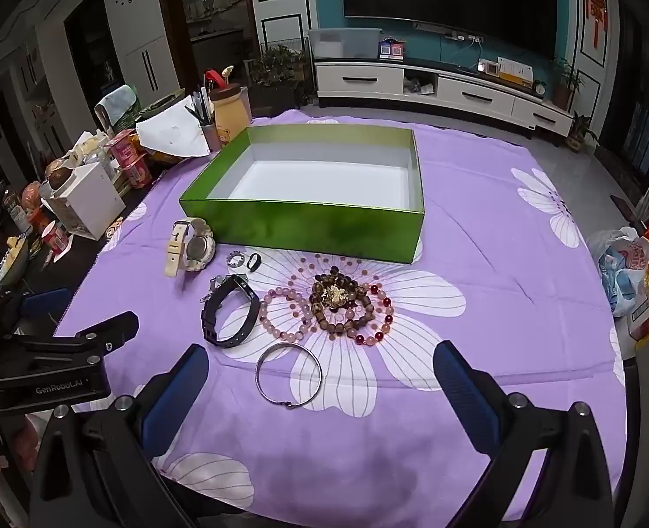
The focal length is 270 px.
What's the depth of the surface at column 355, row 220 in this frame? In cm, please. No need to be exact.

26 centimeters

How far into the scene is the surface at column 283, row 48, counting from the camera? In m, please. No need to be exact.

1.49 meters

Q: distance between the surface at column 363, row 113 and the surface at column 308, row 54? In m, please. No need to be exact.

0.67 meters

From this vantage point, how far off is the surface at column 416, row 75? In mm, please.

1469 millimeters

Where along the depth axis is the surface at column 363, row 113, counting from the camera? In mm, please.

1648 millimeters

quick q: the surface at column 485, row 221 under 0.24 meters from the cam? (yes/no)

No

